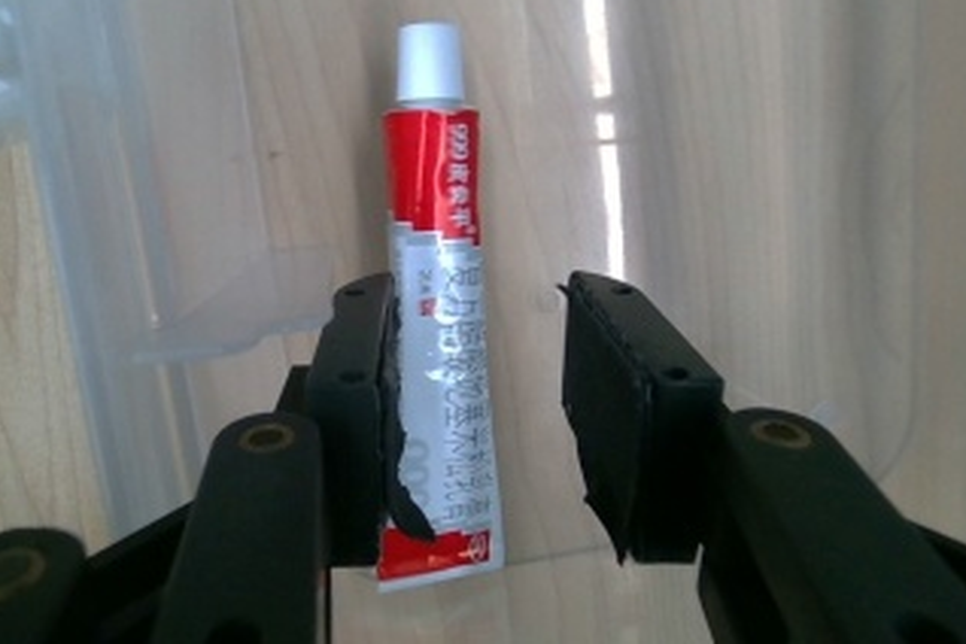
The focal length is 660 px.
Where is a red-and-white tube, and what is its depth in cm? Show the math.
Pixel: (448, 478)
Opposite edges: (440, 25), (440, 578)
Size in the image = 578 - 25 = 553 px
Real size ≈ 13.2 cm
Depth = focal length · real size / size in the image = 660 · 13.2 / 553 = 15.8 cm
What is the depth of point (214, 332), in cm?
16.0
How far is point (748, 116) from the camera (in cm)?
16.8
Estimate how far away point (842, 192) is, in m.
0.17
